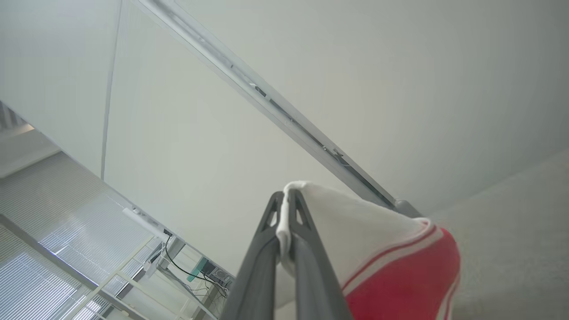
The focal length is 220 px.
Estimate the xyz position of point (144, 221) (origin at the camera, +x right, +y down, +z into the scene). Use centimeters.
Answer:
(-77.3, 34.7, 122.5)

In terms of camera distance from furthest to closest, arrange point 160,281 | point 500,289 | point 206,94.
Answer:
point 160,281, point 206,94, point 500,289

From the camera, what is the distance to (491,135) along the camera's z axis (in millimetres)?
481

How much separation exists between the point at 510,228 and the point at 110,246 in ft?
8.561

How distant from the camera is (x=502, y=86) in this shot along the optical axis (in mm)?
427

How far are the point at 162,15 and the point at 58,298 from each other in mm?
2377

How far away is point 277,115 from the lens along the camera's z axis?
0.632 metres

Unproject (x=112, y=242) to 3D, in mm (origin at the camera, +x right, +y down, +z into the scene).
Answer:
(-1560, 756, 1983)

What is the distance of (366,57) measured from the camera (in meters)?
0.492

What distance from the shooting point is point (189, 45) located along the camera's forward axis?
0.598 metres

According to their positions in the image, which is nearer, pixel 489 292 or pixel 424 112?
pixel 489 292

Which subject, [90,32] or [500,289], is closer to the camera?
[500,289]

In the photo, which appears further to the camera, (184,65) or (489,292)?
(184,65)

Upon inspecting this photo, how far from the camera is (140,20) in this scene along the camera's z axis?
0.601 m

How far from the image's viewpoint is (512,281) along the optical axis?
20.8 centimetres

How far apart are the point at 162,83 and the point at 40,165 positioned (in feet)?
7.286

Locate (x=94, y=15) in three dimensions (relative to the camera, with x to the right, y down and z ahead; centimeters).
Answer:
(-56.7, -43.7, 63.5)

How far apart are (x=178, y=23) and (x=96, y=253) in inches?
88.43

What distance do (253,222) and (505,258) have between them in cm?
77.4

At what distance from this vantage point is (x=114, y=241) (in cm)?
198.9

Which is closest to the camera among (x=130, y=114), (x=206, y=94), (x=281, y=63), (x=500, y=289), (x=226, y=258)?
(x=500, y=289)

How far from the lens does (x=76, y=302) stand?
5.612ft

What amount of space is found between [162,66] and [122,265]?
2078mm
